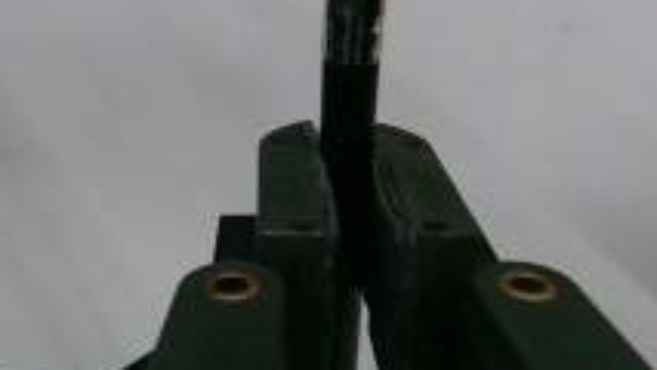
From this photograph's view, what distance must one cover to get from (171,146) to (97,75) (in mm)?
59

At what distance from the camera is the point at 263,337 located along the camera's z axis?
0.205 ft

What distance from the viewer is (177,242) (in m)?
0.243

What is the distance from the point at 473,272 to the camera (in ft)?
0.245

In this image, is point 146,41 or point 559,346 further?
point 146,41

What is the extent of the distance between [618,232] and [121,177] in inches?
7.67

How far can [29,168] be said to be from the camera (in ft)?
0.847

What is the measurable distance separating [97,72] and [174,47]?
0.130 feet

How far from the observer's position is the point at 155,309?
0.733 ft

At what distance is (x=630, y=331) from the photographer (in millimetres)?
240

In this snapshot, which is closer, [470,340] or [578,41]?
[470,340]

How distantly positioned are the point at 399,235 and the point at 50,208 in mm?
200

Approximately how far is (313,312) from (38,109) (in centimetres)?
24.2

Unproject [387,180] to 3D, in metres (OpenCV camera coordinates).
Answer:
(0.008, -0.001, 0.091)

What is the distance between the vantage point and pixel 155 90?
0.297 metres

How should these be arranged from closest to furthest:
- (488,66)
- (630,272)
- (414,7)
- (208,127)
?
(630,272), (208,127), (488,66), (414,7)

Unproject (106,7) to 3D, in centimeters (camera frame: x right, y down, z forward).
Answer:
(-11.5, -9.2, 33.5)

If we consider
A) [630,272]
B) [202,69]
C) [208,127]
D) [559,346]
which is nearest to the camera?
[559,346]

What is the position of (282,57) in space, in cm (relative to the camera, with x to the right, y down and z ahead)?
(-2.3, -6.3, 32.2)

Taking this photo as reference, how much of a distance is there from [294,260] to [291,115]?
0.223 meters

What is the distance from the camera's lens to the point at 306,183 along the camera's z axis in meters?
0.086

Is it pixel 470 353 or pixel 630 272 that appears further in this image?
pixel 630 272

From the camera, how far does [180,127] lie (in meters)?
0.283
